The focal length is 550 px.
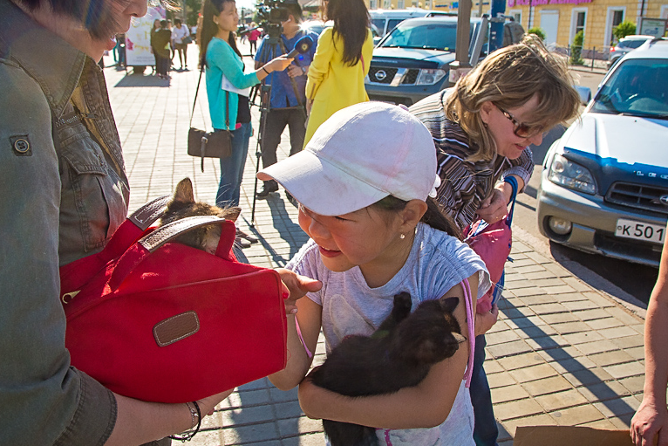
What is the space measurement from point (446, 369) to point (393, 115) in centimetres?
59

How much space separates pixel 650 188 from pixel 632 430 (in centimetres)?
325

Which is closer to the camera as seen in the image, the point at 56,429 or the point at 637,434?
the point at 56,429

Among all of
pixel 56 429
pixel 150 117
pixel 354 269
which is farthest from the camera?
pixel 150 117

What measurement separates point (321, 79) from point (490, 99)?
9.46 ft

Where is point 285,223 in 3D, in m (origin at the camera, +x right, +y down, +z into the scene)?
(-0.50, 0.01, 5.79)

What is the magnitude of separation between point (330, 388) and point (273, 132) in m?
4.96

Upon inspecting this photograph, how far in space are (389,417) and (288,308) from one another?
34 cm

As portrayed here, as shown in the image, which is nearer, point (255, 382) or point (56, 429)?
point (56, 429)

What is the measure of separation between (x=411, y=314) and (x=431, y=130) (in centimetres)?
102

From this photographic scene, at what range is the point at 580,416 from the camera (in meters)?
3.08

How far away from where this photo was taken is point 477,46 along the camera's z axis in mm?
8927

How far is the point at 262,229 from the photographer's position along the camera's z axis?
18.5ft

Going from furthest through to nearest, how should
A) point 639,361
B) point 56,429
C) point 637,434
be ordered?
point 639,361, point 637,434, point 56,429

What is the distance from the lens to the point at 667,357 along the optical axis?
2.03 meters

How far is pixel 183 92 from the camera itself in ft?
50.9

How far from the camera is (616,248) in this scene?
473cm

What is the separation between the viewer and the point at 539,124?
6.93 feet

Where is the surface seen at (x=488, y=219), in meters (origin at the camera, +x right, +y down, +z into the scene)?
(0.59, -0.01, 2.11)

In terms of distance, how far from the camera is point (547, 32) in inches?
1644

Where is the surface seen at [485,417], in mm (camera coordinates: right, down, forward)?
(701, 898, 2594)

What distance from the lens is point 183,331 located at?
3.37 feet

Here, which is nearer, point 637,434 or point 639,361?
point 637,434
